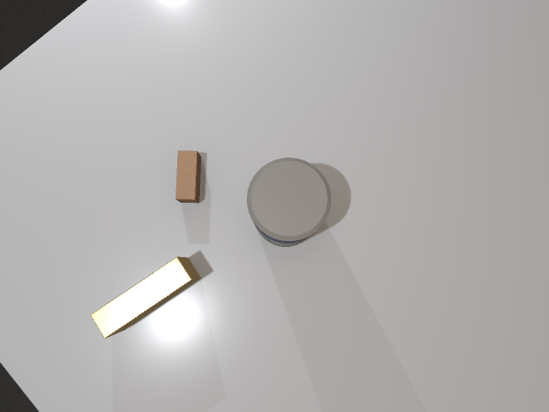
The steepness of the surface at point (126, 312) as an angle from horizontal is 0°.
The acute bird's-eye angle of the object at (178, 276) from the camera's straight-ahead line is 56°.
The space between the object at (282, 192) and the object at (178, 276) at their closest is 8 centimeters.
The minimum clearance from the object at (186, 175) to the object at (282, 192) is 6 centimeters.
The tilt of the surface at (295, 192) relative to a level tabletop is 0°.
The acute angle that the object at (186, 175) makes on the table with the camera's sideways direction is 89°.
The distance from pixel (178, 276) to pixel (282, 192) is 14 centimeters.
